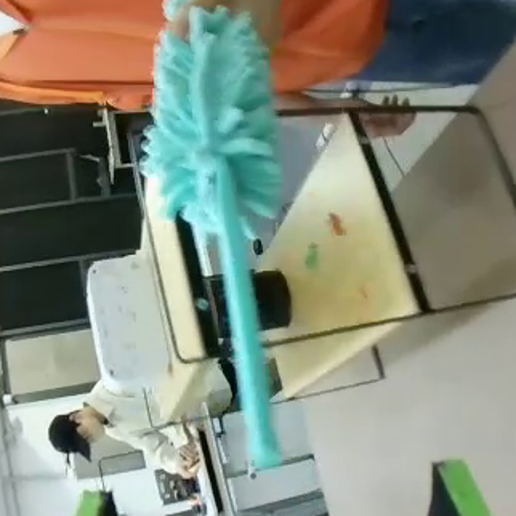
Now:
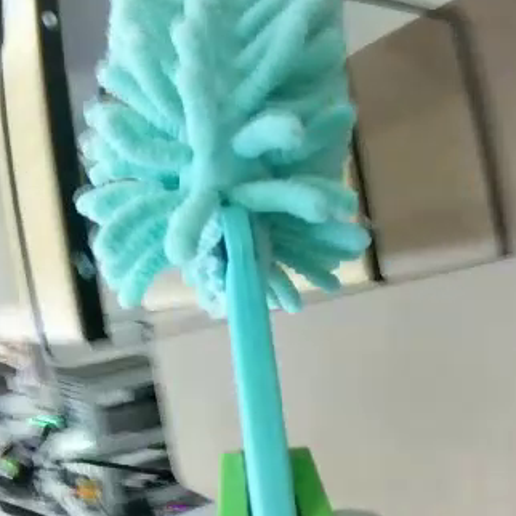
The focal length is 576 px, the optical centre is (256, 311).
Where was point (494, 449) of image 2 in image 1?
out of view
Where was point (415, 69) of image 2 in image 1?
[462, 159]
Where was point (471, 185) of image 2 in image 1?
out of view
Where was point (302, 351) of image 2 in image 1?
[425, 422]
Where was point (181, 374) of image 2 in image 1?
[337, 471]
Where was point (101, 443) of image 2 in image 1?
out of view
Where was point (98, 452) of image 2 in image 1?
out of view
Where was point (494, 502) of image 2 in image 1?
out of view
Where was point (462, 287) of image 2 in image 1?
out of view
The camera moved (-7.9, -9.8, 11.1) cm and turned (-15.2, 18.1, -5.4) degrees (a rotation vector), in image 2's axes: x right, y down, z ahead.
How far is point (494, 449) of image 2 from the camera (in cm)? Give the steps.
Match in image 1: out of view, so can't triangulate
Depth by eye ≈ 47.8 cm
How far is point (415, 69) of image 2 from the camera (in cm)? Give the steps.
Match in image 1: (462, 159)
Lens distortion: too large to triangulate
Depth by eye ≈ 47.5 cm
